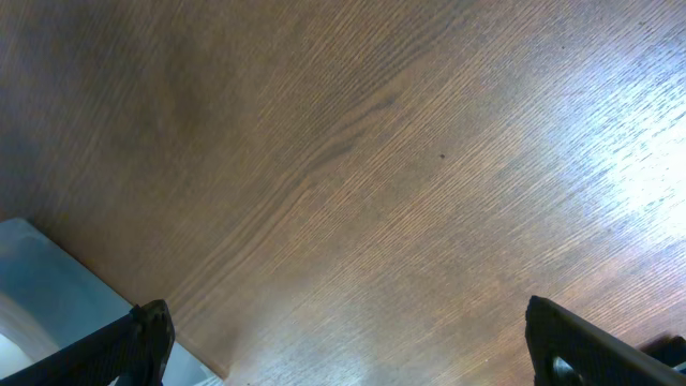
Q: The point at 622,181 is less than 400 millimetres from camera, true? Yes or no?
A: yes
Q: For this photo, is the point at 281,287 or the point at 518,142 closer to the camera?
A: point at 518,142
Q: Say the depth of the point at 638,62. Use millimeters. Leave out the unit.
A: 230
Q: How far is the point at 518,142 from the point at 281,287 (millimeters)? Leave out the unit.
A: 249
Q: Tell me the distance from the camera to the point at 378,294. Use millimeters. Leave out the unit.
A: 329
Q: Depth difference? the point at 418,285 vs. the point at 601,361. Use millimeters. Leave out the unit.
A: 255
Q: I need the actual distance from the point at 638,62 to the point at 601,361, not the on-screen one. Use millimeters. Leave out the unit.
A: 253
